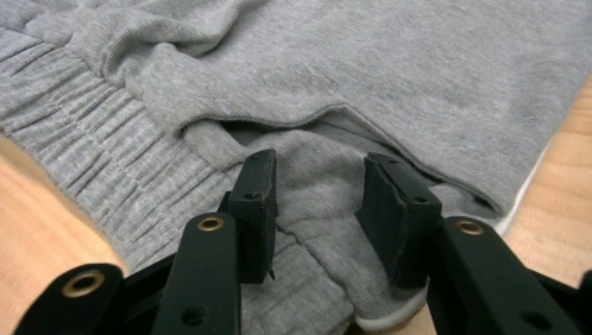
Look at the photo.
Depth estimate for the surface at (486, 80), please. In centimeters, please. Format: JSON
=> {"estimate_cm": 13.2}
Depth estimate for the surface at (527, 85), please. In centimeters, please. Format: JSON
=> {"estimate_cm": 12.5}
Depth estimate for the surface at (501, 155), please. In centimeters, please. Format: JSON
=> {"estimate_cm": 10.2}
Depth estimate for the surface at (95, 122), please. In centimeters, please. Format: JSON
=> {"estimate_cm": 12.4}
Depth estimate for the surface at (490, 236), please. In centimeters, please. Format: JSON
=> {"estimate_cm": 6.4}
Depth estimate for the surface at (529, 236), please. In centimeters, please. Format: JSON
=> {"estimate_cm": 10.3}
